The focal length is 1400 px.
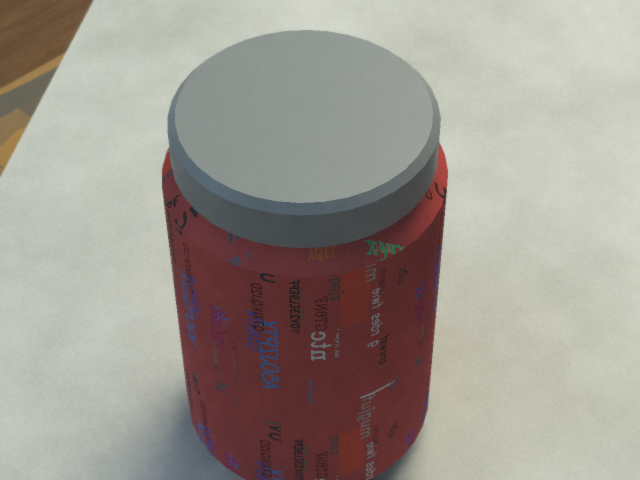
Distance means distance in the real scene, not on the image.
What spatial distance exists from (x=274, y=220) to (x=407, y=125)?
0.138 ft

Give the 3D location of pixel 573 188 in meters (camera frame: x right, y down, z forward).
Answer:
(0.089, -0.018, 0.491)

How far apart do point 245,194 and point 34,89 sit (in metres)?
0.555

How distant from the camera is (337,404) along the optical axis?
1.214 feet

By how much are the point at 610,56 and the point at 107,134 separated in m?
0.194

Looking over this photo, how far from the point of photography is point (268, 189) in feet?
1.060

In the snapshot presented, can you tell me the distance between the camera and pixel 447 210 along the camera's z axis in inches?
19.05

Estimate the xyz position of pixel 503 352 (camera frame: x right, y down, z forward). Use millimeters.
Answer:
(58, 35, 441)

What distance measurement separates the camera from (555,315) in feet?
1.481

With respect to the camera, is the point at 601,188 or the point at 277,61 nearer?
the point at 277,61

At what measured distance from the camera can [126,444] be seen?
41.8 centimetres

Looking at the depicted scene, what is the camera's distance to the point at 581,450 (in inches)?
16.38

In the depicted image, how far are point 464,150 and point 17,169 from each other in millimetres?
160

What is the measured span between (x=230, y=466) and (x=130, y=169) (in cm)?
13.8

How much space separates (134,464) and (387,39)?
0.213 m

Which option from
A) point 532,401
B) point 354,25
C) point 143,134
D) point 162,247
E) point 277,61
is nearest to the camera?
point 277,61

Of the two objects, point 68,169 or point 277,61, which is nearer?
point 277,61

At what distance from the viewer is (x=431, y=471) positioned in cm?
41.1

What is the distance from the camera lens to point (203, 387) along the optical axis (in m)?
0.385

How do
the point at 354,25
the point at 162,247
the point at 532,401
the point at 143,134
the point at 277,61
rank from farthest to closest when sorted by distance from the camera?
the point at 354,25, the point at 143,134, the point at 162,247, the point at 532,401, the point at 277,61

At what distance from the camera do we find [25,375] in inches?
17.16

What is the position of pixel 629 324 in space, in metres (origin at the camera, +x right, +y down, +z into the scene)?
(0.099, 0.027, 0.449)

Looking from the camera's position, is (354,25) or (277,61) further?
(354,25)
